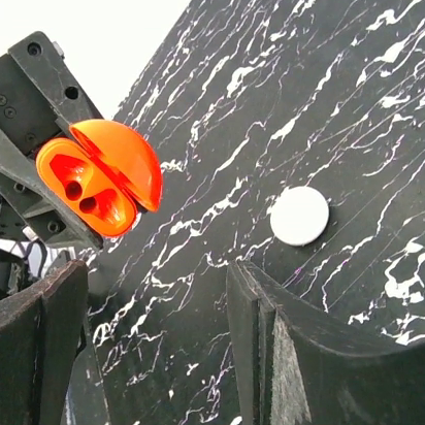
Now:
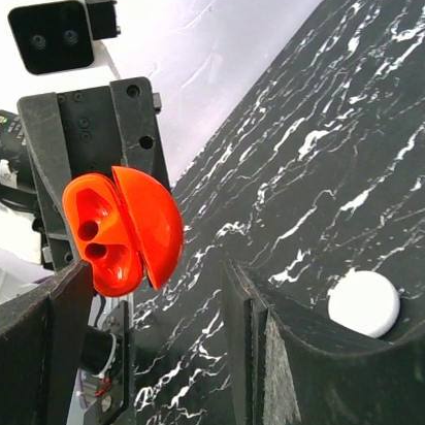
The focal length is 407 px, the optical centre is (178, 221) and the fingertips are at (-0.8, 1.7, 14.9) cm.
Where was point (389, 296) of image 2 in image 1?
[322, 207]
